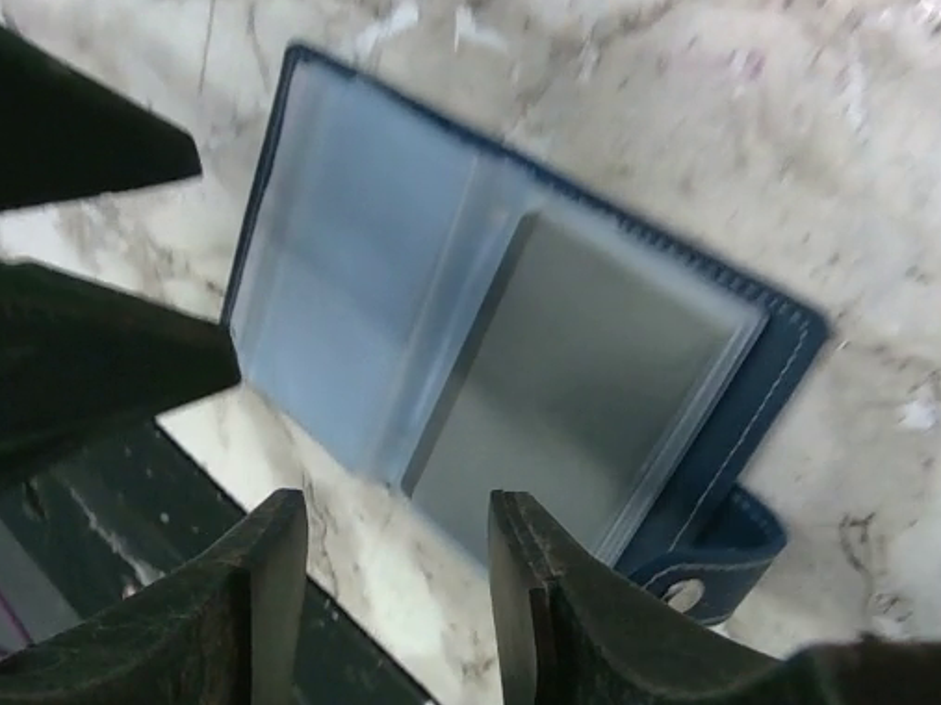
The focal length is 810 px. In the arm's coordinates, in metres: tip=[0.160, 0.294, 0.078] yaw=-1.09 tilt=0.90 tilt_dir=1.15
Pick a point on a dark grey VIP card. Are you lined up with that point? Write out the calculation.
Dark grey VIP card: pixel (607, 344)
Spot straight below the gripper: (547, 443)
Gap right in the picture: about 0.014 m
Gap up in the picture: about 0.024 m
Picture right, in the arm's axes = (cos(yaw), sin(yaw)) = (cos(-1.09), sin(-1.09)) = (0.462, -0.887)
Picture up, in the arm's axes = (-sin(yaw), cos(yaw)) = (0.887, 0.462)
Move = gap right * picture right + gap up * picture up = 0.014 * (0.462, -0.887) + 0.024 * (0.887, 0.462) = (0.028, -0.001) m
New position = tip + move = (0.160, 0.294) + (0.028, -0.001) = (0.188, 0.293) m
Length of the move = sqrt(0.028^2 + (-0.001)^2) = 0.028 m
Lined up (within 0.02 m)? 0.028 >= 0.02, so no
